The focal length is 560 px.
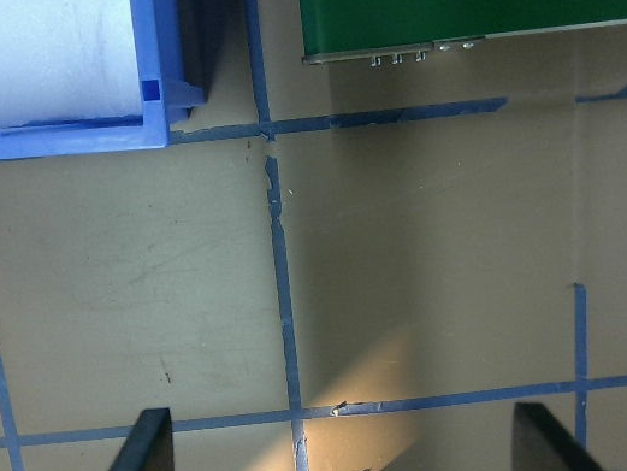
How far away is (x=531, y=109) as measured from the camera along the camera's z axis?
1.413 feet

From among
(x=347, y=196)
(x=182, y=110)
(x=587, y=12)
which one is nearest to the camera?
(x=587, y=12)

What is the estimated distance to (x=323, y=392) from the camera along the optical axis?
1.554ft

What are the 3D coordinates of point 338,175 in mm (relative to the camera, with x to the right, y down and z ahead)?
(20, -47, 435)

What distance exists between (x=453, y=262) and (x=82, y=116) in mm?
302

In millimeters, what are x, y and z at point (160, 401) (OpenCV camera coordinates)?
(-128, 140, 469)

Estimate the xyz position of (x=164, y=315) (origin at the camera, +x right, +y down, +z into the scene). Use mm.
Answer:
(-121, 65, 453)

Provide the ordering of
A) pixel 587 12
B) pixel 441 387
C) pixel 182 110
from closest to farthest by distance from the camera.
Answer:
pixel 587 12, pixel 182 110, pixel 441 387

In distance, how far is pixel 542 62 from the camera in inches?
16.66

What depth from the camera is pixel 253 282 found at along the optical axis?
1.477ft

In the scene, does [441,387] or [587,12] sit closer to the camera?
[587,12]

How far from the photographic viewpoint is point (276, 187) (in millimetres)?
434

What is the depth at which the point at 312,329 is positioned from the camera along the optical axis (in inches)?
18.17

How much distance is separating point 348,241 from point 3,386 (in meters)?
0.311

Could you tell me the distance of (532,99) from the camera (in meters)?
0.429

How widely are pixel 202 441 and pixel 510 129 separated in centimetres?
35.9

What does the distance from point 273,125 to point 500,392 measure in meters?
0.292

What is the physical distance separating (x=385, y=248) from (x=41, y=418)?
1.055ft

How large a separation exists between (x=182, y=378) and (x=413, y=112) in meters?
0.285

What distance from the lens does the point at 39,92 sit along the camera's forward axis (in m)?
0.380

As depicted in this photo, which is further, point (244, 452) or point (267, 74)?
point (244, 452)

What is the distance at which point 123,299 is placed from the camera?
1.470 ft
